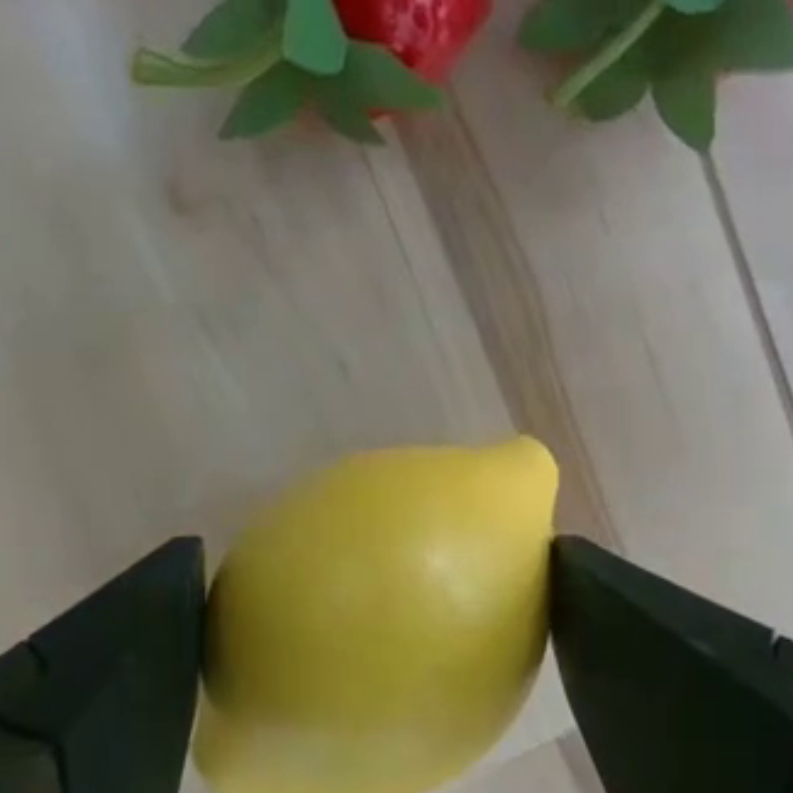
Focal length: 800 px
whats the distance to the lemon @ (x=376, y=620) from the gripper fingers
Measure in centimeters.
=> 1.6 cm
